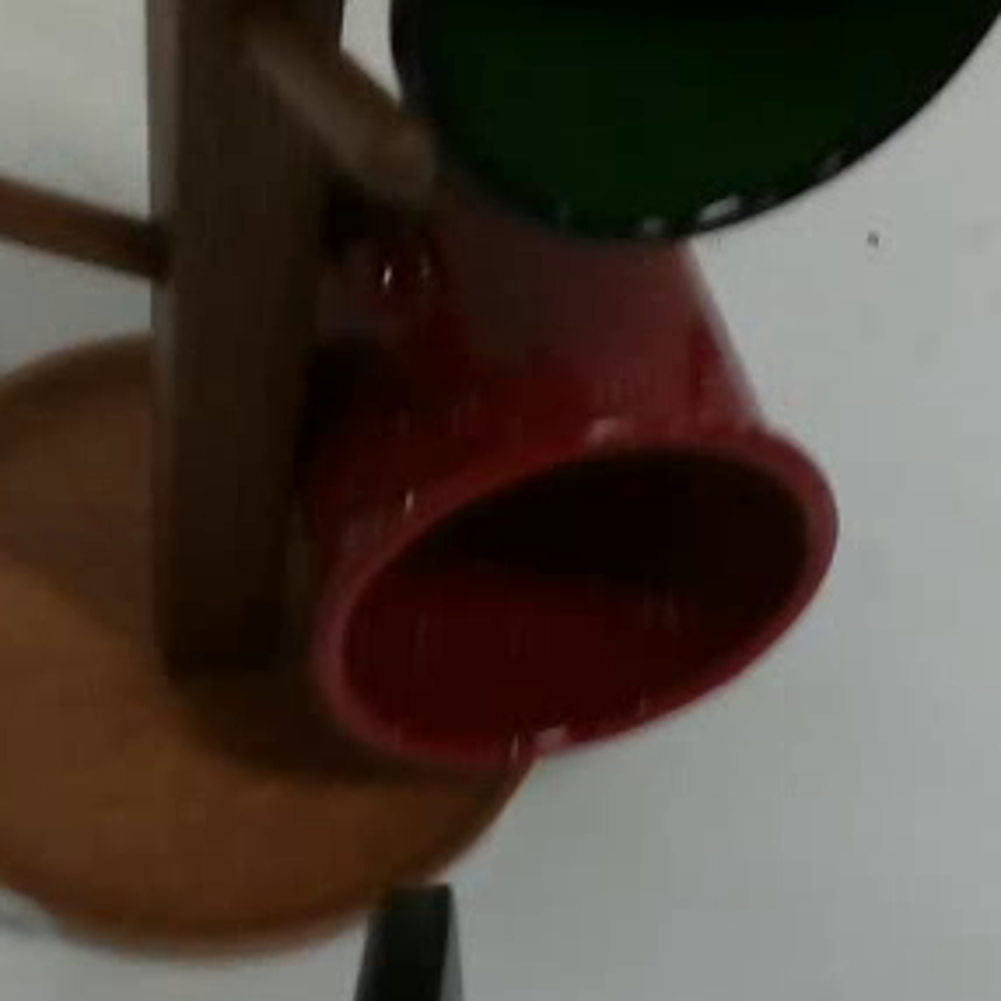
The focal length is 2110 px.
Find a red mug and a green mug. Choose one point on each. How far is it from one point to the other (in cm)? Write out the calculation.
Red mug: at (565, 526), depth ≈ 42.9 cm
Green mug: at (649, 36), depth ≈ 30.8 cm
Offset across the image ≈ 6.3 cm
Depth offset = 42.9 − 30.8 = 12.1 cm
Straight-line distance = √(offset across the image² + depth offset²) = √(6.3² + 12.1²) = 13.6 cm
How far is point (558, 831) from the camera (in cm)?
44.8
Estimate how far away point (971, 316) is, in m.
0.54
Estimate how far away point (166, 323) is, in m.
0.34
